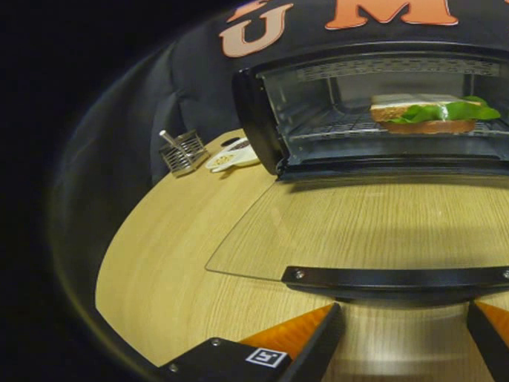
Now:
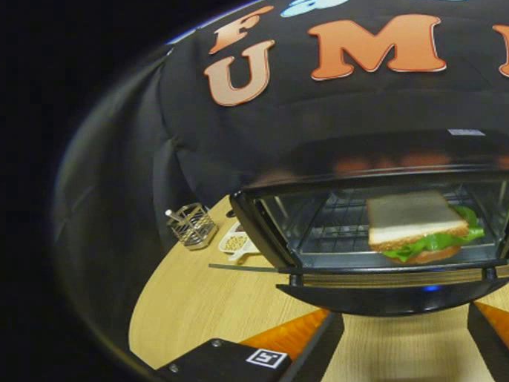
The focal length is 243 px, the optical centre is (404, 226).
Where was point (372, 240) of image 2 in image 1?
[374, 110]
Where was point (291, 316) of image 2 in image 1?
[269, 215]
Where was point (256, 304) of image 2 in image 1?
[234, 210]
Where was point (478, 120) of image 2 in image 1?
hidden
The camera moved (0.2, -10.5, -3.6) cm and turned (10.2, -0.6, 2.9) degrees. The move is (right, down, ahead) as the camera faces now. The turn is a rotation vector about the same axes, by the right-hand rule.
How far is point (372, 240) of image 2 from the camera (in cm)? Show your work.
In image 1: (374, 110)
Lens distortion: too large to triangulate
Depth ≈ 27.0 cm
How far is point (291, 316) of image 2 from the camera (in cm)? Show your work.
In image 1: (269, 215)
Lens distortion: too large to triangulate
Depth ≈ 29.4 cm
